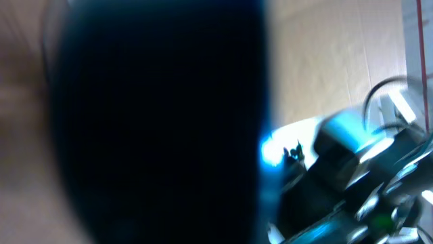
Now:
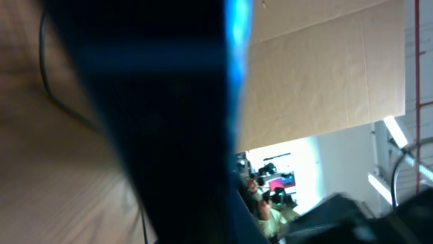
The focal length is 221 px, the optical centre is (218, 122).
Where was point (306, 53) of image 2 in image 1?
[302, 34]
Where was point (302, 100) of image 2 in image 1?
[302, 83]
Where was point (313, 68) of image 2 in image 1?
[311, 49]
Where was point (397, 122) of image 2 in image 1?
[403, 95]
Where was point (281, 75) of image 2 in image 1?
[279, 59]
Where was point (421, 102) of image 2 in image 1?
[426, 73]
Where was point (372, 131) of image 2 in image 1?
[378, 108]
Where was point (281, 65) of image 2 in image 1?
[278, 49]
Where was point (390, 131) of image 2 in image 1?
[396, 106]
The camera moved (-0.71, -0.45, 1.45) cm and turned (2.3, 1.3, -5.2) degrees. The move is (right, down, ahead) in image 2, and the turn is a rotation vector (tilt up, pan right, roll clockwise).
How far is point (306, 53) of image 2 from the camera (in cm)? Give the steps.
Same point in image 1: (302, 34)
Lens distortion: small
With the camera's turn undone = (302, 34) rotated by (-2.3, -1.3, 5.2) degrees = (302, 52)
Parallax in x = 302 - 306 = -4 px, too small to triangulate
Depth ≈ 78.6 cm
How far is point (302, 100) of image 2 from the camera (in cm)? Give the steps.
Same point in image 1: (302, 83)
Lens distortion: small
With the camera's turn undone = (302, 83) rotated by (-2.3, -1.3, 5.2) degrees = (299, 100)
Parallax in x = 299 - 302 = -3 px, too small to triangulate
Depth ≈ 84.9 cm
